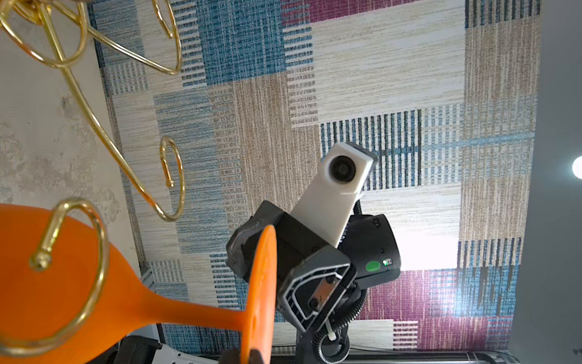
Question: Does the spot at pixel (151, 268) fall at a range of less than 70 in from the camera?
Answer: Yes

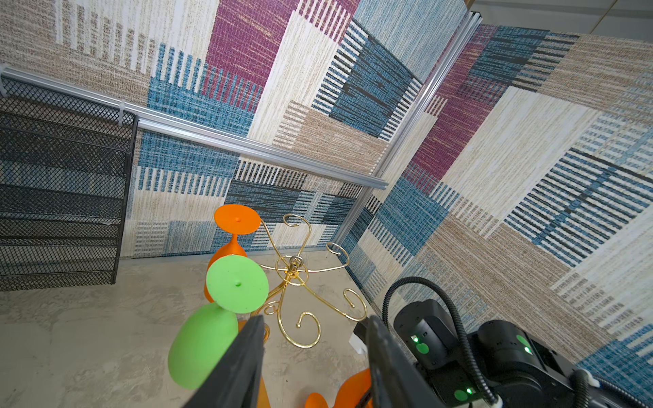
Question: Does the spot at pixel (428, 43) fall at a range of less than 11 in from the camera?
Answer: No

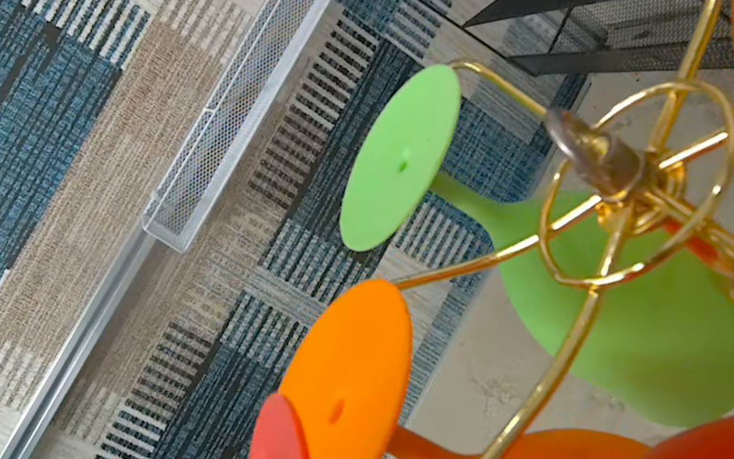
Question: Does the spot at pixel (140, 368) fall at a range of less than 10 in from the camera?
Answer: No

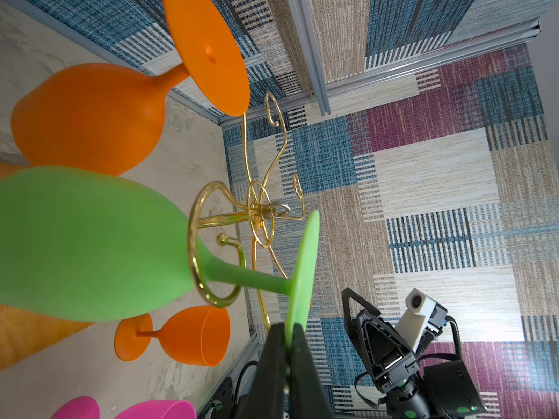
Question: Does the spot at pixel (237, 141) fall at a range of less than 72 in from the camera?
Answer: Yes

